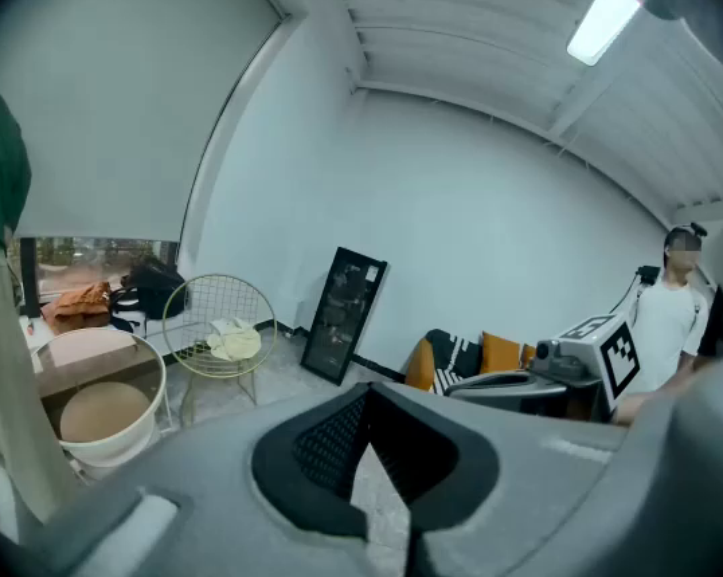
Query: i need the depth for the surface at (468, 218)
Answer in centimeters. Roughly is fine.
Result: 158 centimeters
Query: Which has the larger depth value, the surface at (515, 258) or the surface at (213, 214)?
Result: The surface at (515, 258)
Query: Compute the depth of the surface at (391, 400) in camera coordinates. Answer in centimeters. Roughly is fine.
Result: 9 centimeters
